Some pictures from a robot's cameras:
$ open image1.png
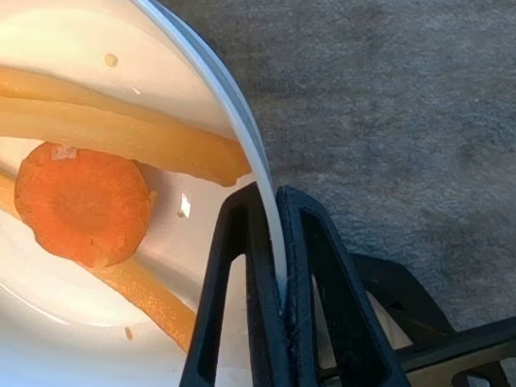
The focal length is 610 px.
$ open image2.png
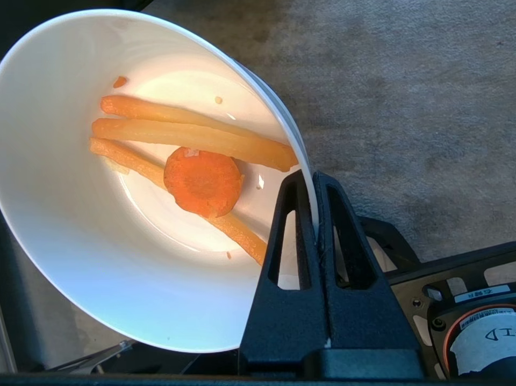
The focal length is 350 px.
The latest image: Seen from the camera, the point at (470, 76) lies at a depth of 648 mm.
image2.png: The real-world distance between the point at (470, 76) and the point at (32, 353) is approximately 1767 mm.
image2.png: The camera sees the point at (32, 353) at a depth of 1441 mm.
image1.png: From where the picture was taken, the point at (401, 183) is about 797 mm away.
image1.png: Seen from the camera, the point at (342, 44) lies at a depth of 757 mm.
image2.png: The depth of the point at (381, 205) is 798 mm.
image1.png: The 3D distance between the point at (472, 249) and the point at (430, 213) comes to 74 mm.
